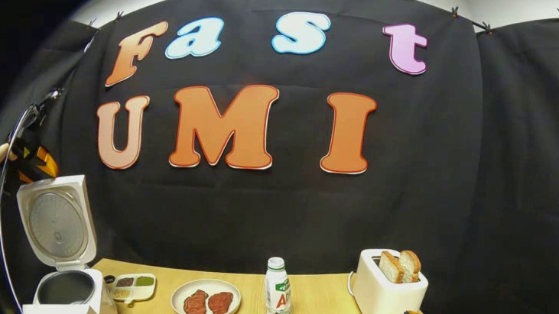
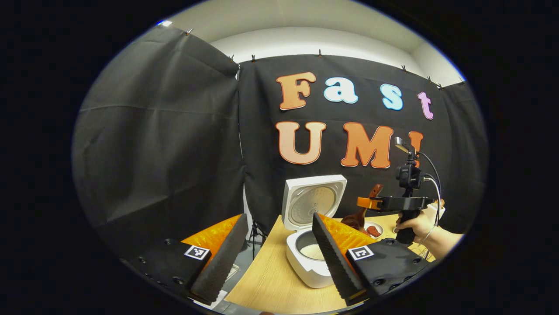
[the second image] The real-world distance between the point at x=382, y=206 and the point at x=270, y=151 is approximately 870 mm.
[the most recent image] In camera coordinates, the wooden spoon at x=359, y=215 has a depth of 277 mm.
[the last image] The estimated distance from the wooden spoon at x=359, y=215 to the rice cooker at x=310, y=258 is 237 mm.
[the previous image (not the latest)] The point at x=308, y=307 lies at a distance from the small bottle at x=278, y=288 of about 154 mm.
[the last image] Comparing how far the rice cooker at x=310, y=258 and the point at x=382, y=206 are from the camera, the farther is the rice cooker at x=310, y=258.
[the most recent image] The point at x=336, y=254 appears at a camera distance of 68 mm.
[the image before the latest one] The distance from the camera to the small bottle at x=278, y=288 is 456 mm.
